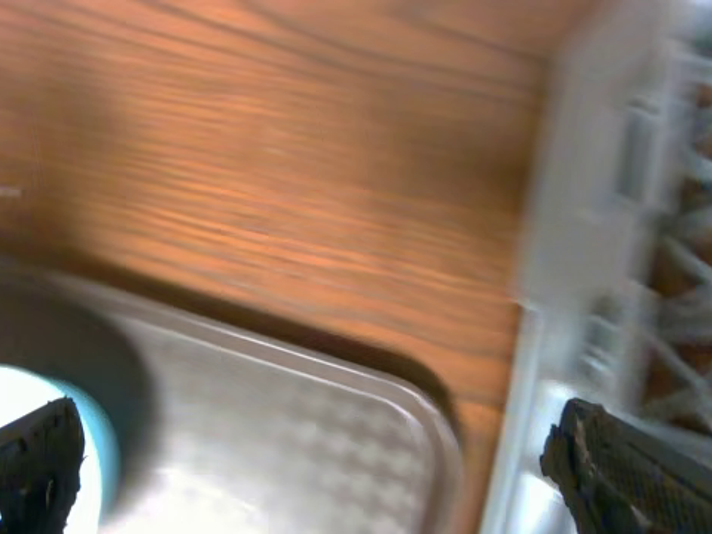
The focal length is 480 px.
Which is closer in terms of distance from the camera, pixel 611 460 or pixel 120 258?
pixel 611 460

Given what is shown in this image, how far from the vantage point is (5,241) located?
27.3cm

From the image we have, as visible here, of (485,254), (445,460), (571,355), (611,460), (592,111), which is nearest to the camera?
(611,460)

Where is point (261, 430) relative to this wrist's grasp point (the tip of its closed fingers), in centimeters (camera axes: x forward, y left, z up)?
(16.8, 4.3, -5.6)

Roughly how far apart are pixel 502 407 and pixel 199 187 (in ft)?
0.702

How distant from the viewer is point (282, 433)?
26.3 cm

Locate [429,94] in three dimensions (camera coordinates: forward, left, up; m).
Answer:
(0.294, -0.043, 0.104)

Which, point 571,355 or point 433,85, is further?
point 433,85

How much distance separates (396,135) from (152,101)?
15.3cm

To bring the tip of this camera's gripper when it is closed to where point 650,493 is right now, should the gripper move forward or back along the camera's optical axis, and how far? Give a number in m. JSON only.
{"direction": "back", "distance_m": 0.024}

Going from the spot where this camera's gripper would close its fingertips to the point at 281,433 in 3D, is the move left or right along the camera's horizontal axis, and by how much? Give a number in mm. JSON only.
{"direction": "left", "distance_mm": 33}

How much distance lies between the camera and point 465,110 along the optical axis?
293 mm

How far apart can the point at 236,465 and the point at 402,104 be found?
22.9 centimetres

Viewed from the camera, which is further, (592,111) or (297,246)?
(297,246)

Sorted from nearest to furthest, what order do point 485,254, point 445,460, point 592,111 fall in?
point 592,111, point 445,460, point 485,254

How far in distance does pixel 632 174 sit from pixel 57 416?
0.681ft

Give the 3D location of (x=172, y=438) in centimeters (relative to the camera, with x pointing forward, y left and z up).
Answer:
(26.0, 10.2, -9.6)

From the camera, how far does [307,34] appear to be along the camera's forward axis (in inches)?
11.67

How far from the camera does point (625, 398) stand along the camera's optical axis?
175 millimetres

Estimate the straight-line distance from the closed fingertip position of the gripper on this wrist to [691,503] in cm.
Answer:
6.0

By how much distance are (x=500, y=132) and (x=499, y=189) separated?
0.034 metres

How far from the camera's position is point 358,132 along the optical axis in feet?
0.950

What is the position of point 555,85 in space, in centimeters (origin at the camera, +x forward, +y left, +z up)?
(29.6, -11.8, 10.8)

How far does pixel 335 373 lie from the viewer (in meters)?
0.265

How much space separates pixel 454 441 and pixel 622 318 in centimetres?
12.0

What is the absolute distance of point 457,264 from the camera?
28.1cm

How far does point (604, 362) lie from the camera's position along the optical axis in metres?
0.182
